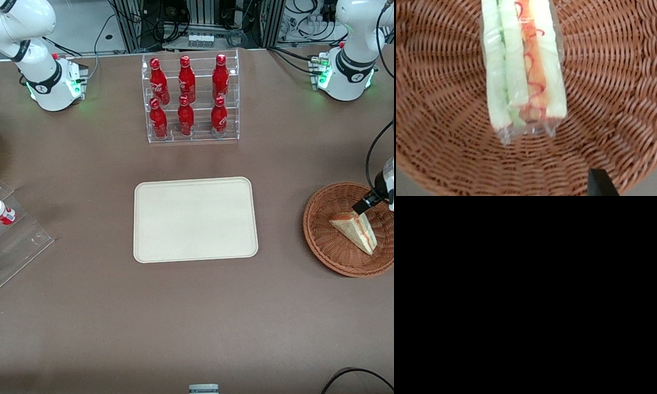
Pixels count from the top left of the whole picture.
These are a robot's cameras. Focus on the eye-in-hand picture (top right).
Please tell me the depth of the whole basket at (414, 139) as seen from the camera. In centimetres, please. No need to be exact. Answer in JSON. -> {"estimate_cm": 32}
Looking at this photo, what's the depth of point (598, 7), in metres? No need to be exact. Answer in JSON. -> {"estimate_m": 0.30}
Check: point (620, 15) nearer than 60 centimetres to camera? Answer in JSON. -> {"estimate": true}
